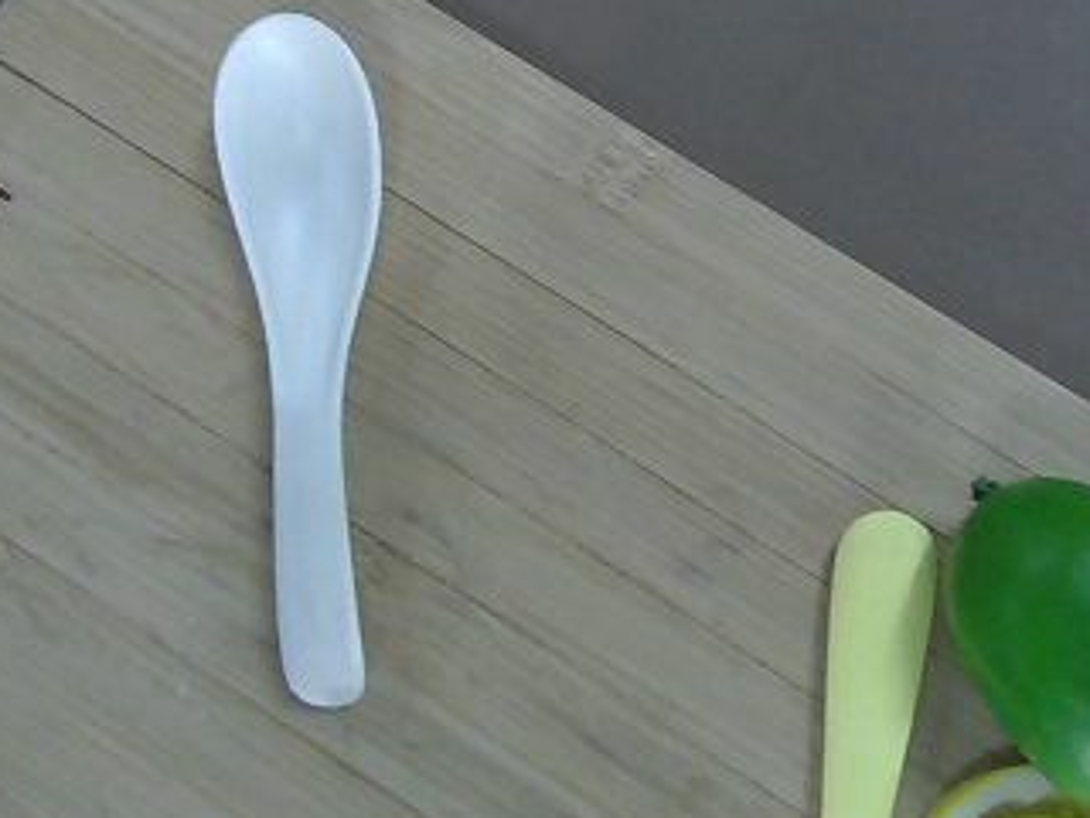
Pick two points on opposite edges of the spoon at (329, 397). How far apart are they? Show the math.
Real span ≈ 14.0 cm
Endpoints: (280, 13), (364, 662)
Span in the image = √((364 - 280)² + (662 - 13)²) = 654 px
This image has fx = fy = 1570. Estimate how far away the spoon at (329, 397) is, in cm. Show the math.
Distance = focal length · real span / span in the image = 1570 · 14.0 / 654 = 33.6 cm
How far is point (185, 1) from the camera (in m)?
0.362
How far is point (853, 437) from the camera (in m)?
0.347
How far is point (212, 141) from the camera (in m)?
0.359
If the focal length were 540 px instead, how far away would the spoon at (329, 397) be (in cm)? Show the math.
Distance = focal length · real span / span in the image = 540 · 14.0 / 654 = 11.6 cm
